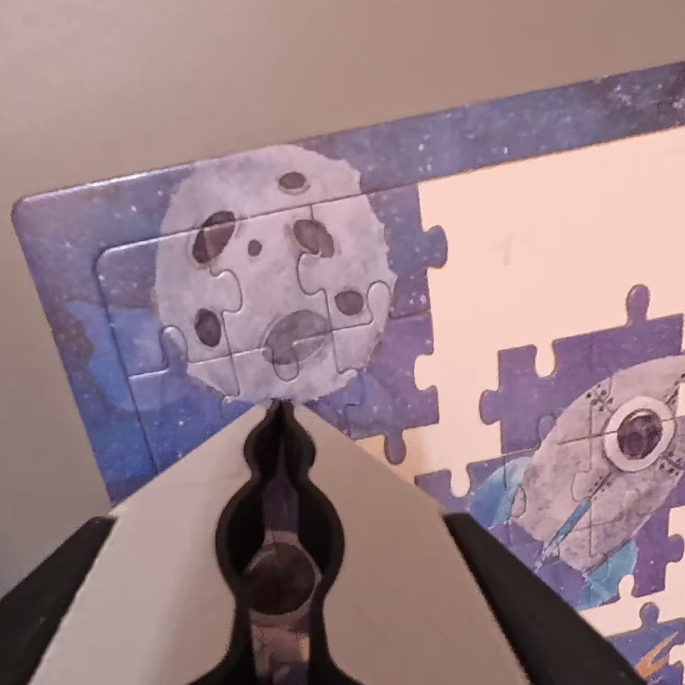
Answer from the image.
| depth separation the surface at (x=104, y=545) to the surface at (x=262, y=553) | 3.1 inches |
| distance from the surface at (x=104, y=545) to the surface at (x=27, y=369) | 3.0 inches |
| Distance (the surface at (x=401, y=16), the surface at (x=620, y=481)) | 5.5 inches |
| the surface at (x=186, y=335) observed depth | 5.8 inches |
| Euclidean distance the surface at (x=623, y=412) to the surface at (x=186, y=335) | 5.1 inches |
| the surface at (x=620, y=481) depth | 7.1 inches |
| more distant of the surface at (x=27, y=369) / the surface at (x=623, y=412) | the surface at (x=623, y=412) |
| range to the surface at (x=401, y=16) | 5.8 inches |
